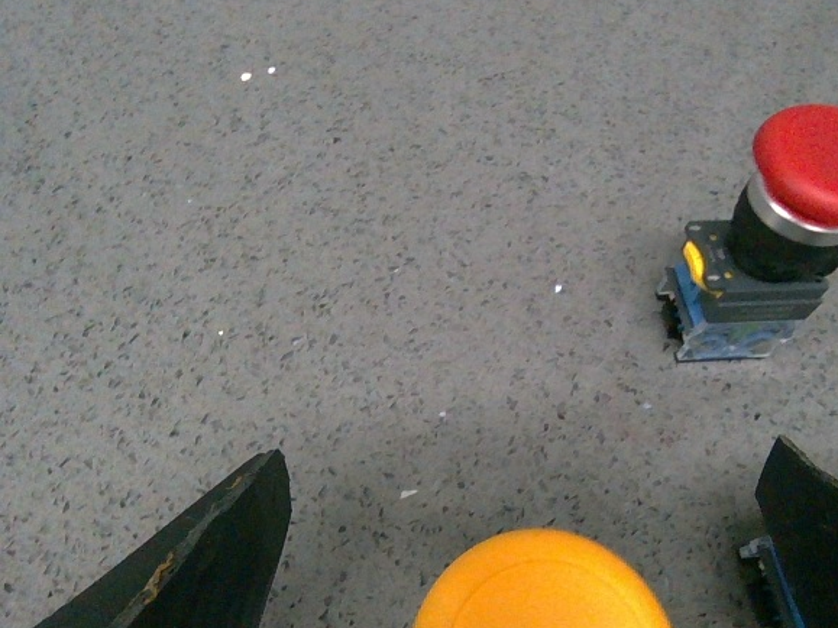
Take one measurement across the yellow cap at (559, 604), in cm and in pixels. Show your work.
Actual size ≈ 3.4 cm
Edge pixels: (421, 604), (659, 604)
Apparent size = 659 − 421 = 238 px
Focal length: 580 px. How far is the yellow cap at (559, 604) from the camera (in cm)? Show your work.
Depth = focal length × actual size / apparent size = 580 × 3.4 / 238 = 8.3 cm
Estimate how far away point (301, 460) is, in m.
0.16
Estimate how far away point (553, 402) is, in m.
0.18
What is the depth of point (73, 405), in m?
0.17
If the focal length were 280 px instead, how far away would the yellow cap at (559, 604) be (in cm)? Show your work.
Depth = focal length × actual size / apparent size = 280 × 3.4 / 238 = 4.0 cm
